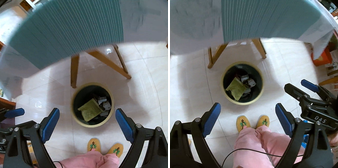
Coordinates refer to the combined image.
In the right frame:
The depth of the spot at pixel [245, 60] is 73.1 cm.
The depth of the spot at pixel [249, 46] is 75.8 cm.
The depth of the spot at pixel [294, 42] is 95.2 cm.
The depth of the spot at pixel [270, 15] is 10.9 cm.
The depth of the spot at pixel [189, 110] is 53.6 cm.
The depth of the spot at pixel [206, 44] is 13.9 cm.
